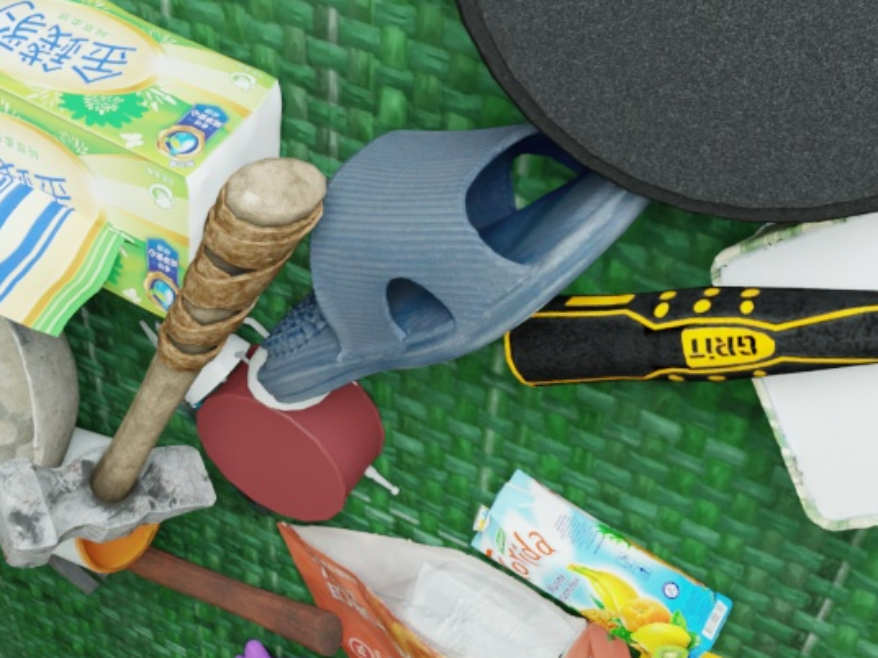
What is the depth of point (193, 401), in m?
0.860
